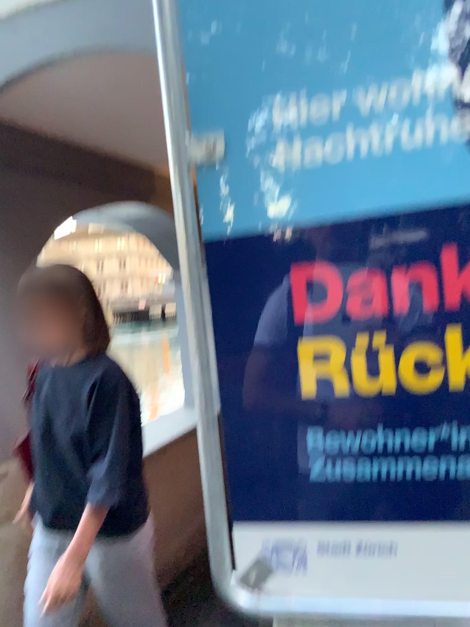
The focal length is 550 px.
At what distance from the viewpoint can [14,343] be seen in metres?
2.15

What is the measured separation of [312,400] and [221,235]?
0.25 metres

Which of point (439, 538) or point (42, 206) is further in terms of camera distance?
point (42, 206)

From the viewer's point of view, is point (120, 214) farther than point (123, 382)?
Yes

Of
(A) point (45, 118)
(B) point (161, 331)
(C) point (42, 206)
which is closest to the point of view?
(A) point (45, 118)

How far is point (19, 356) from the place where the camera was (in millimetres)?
2150

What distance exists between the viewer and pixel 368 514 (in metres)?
0.71

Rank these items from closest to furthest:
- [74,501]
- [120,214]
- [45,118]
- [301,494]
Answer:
[301,494] < [74,501] < [45,118] < [120,214]

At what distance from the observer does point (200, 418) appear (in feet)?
2.40

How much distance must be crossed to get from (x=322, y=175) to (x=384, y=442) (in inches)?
13.6

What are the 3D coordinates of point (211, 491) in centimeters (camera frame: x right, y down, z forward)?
(-3, 24, 74)

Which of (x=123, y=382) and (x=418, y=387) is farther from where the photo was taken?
(x=123, y=382)

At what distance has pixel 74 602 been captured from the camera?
64.6 inches

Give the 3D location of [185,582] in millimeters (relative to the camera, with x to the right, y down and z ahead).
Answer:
(-278, 1500, 3090)

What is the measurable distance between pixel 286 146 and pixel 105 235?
2289mm

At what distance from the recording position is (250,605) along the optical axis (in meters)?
0.73

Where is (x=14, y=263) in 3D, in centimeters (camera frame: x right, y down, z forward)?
(-88, -20, 219)

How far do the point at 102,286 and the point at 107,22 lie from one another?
1620 millimetres

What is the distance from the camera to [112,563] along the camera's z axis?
5.28 ft

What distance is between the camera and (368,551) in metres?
0.70

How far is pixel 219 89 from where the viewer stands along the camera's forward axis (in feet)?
2.40

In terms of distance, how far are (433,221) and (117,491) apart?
1117mm

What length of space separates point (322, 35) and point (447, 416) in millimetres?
482
